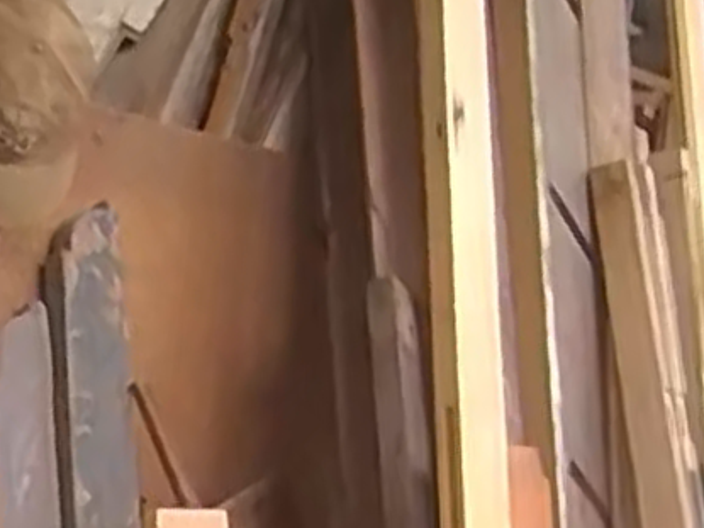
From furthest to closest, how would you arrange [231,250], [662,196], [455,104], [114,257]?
[231,250] → [662,196] → [114,257] → [455,104]

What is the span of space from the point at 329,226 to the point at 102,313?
1.245 ft

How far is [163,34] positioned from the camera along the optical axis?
1.60 meters

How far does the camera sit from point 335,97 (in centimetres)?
170.8

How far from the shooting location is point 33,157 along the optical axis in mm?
1265

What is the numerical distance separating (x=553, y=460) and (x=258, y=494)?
45.4 cm

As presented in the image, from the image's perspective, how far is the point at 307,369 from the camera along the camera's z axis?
1.72m

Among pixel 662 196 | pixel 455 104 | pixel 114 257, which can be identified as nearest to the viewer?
pixel 455 104

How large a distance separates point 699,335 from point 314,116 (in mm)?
650

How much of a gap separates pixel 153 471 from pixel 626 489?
64.7 centimetres

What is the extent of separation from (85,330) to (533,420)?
2.014ft

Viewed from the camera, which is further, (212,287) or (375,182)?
(212,287)

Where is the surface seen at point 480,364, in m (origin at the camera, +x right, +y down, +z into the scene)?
(0.147, 0.114, 1.314)

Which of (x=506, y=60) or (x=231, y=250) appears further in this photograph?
(x=231, y=250)

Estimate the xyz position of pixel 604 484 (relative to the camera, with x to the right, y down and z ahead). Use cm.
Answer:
(35.3, 30.8, 159.6)

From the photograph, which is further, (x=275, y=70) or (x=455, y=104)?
(x=275, y=70)

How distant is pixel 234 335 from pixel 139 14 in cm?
53.5

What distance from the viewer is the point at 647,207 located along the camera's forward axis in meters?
1.59

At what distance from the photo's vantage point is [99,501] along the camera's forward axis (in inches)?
56.44

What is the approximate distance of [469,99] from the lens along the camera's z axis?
1.33 meters

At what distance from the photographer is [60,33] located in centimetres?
124.7

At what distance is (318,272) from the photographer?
173.2 centimetres

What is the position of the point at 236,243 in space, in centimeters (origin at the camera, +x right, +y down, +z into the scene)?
(-17.9, -3.1, 181.4)
